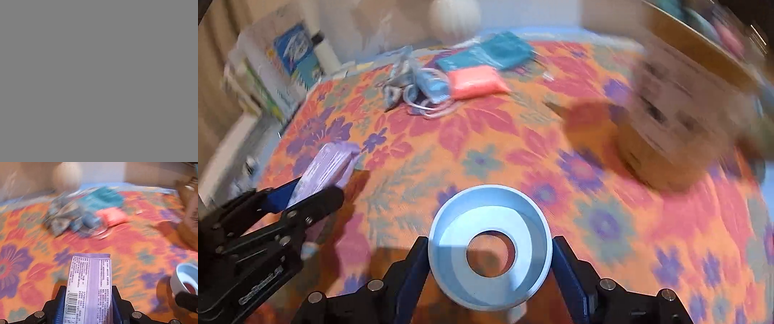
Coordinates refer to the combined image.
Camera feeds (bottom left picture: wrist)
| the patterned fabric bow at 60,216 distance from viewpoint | 229 mm. |
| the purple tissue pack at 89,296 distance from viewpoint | 98 mm. |
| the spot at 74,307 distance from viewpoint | 90 mm. |
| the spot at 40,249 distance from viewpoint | 209 mm. |
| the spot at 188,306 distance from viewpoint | 101 mm. |
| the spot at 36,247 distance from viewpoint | 211 mm. |
